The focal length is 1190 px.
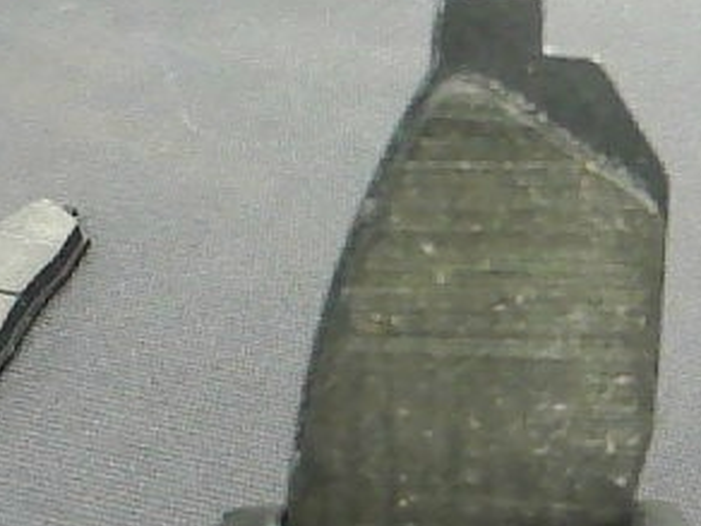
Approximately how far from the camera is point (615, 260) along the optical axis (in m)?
0.109

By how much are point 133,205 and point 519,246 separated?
0.402m

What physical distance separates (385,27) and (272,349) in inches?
8.99

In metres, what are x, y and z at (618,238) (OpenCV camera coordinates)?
(0.025, -0.002, 0.109)

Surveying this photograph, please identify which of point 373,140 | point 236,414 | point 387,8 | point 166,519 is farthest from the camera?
point 387,8

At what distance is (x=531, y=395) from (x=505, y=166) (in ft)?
0.071

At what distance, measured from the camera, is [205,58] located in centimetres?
58.0

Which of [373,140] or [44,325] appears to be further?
[373,140]

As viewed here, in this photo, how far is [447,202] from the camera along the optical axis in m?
0.108

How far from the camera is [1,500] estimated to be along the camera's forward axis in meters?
0.387

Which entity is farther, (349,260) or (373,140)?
(373,140)

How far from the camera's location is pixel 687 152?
506mm

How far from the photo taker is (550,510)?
112 mm

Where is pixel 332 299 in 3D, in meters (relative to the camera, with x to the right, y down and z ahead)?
(-0.002, 0.003, 0.111)

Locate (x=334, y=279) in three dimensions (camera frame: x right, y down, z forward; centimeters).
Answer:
(-0.1, 0.2, 11.1)

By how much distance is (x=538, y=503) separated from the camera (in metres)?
0.111

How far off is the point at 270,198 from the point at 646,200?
392mm

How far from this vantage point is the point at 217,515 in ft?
1.234

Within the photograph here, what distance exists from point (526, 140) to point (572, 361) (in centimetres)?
2.1

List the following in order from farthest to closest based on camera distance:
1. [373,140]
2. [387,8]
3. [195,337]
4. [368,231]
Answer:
[387,8]
[373,140]
[195,337]
[368,231]

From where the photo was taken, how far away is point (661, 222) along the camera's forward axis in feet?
0.362

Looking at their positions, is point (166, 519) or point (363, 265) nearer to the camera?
point (363, 265)

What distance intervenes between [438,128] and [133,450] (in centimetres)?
31.0
